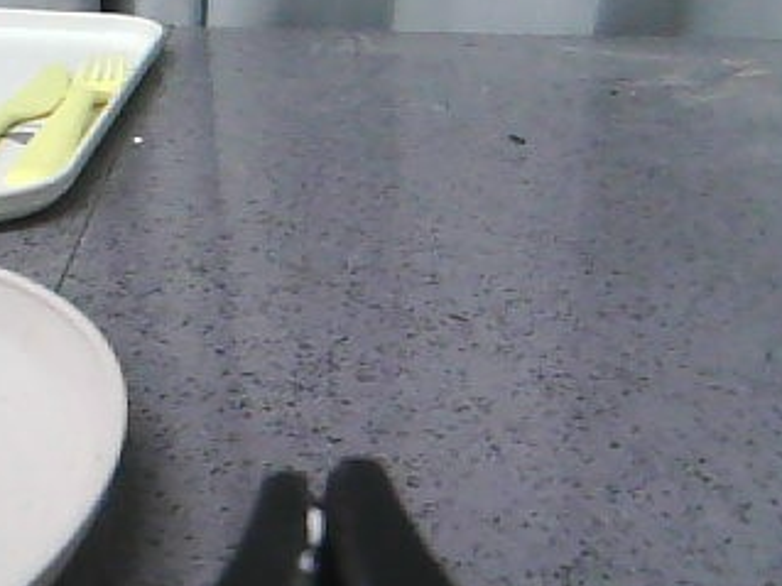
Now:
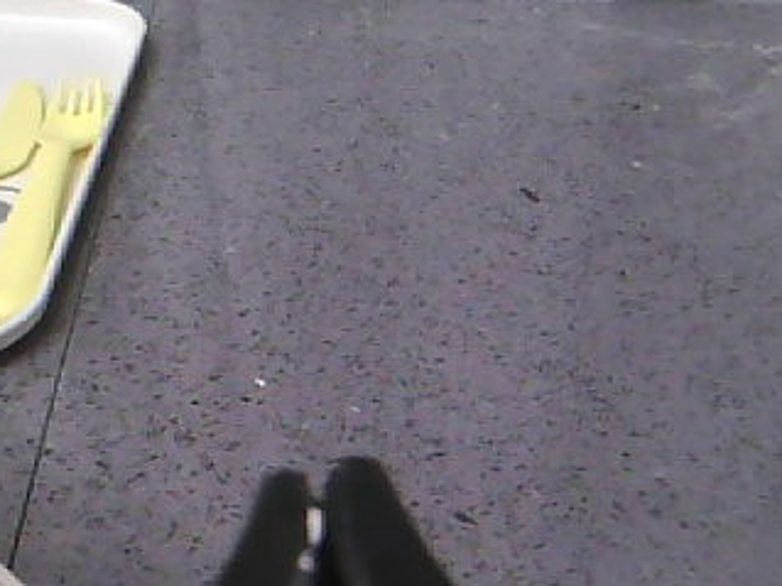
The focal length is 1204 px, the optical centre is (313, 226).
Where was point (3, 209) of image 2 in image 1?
[30, 136]
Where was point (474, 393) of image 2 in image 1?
[466, 248]
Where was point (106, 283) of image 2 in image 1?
[125, 182]
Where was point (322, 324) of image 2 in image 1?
[325, 208]
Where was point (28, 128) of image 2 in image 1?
[54, 89]
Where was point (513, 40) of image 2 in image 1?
[500, 54]
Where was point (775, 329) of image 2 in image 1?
[747, 216]
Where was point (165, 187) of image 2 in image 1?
[180, 130]
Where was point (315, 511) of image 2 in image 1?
on the gripper
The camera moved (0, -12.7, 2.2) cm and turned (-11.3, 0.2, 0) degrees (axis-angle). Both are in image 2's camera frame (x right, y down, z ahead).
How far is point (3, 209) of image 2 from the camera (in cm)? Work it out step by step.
Same point in image 1: (30, 136)
Lens distortion: small
With the camera's turn undone = (30, 136) rotated by (11.3, -0.2, 0) degrees = (15, -110)
Disparity in y = -110 − 209 = -319 px
Pixels from centre = -110 − 226 = -336 px
Depth = (focal length × move down − pixels from centre × move ahead) / disparity = (1204 × (-12.7) − (-336) × 2.2) / (-319) = (-15290.8 − (-739.2)) / (-319) = -14551.6 / (-319) = 45.6 cm
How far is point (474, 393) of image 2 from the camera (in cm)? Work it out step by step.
Same point in image 1: (466, 248)
Lens distortion: small
With the camera's turn undone = (466, 248) rotated by (11.3, -0.2, 0) degrees = (464, 8)
Disparity in y = 8 − 393 = -385 px
Pixels from centre = 8 − 226 = -218 px
Depth = (focal length × move down − pixels from centre × move ahead) / disparity = (1204 × (-12.7) − (-218) × 2.2) / (-385) = (-15290.8 − (-479.6)) / (-385) = -14811.2 / (-385) = 38.5 cm
